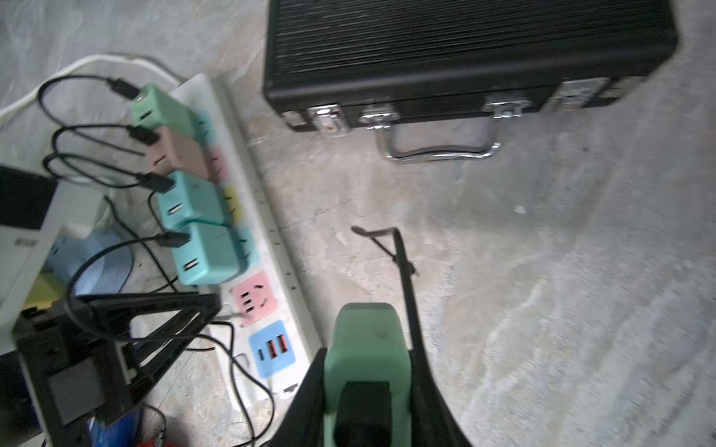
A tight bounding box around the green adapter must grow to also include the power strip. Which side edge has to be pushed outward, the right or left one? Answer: left
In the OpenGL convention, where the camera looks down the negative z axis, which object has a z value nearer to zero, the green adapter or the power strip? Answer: the green adapter
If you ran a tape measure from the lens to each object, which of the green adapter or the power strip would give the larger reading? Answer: the power strip
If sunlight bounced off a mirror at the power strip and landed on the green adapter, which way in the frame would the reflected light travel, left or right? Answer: right
